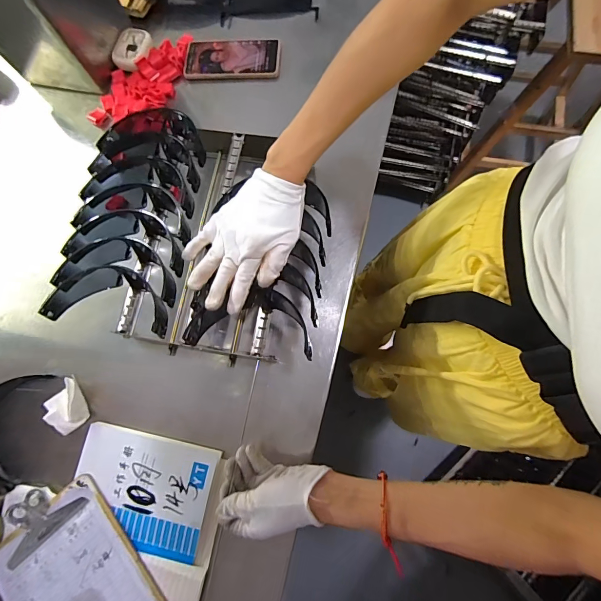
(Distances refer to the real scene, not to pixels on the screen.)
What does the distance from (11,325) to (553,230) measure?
0.672m

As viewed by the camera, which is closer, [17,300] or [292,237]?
[292,237]

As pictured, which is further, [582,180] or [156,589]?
[156,589]

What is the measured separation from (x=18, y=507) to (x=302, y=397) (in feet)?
1.172

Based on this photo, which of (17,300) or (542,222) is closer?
(542,222)

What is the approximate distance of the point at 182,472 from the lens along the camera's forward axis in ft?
1.476

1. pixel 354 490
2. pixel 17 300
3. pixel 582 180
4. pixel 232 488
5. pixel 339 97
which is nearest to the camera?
pixel 582 180

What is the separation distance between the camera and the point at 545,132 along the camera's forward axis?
994mm

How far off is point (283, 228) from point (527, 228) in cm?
22.8

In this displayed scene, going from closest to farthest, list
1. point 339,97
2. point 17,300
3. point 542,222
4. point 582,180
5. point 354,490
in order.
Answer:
point 582,180 → point 542,222 → point 339,97 → point 354,490 → point 17,300

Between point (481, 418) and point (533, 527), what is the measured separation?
0.308 ft

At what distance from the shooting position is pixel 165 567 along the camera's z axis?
1.417 feet

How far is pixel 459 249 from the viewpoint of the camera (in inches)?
14.50

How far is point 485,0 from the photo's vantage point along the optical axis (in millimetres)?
252

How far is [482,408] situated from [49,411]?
51.8cm

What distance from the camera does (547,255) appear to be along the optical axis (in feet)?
0.910

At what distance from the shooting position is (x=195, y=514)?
0.443 meters

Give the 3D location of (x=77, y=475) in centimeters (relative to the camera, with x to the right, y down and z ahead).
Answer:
(-27.3, 21.3, 45.5)

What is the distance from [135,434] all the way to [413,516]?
34.4 centimetres

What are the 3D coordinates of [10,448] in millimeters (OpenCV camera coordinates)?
(-378, 192, 485)

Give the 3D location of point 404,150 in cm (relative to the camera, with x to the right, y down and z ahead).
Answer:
(34.4, -49.7, 115.8)

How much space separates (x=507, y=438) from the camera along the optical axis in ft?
1.167

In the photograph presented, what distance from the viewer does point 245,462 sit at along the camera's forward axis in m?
0.410
